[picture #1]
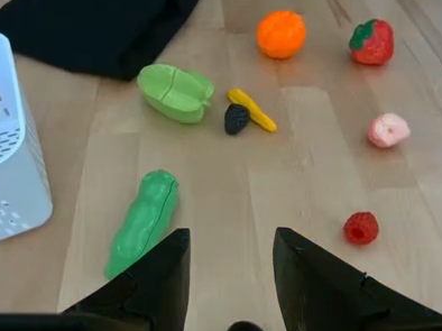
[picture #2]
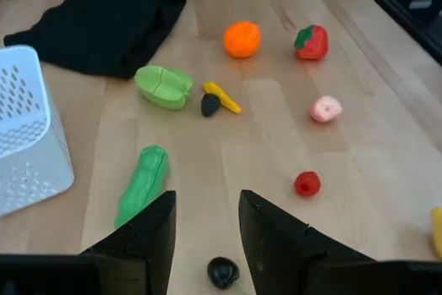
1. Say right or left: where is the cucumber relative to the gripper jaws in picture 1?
left
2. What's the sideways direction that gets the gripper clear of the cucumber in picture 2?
right
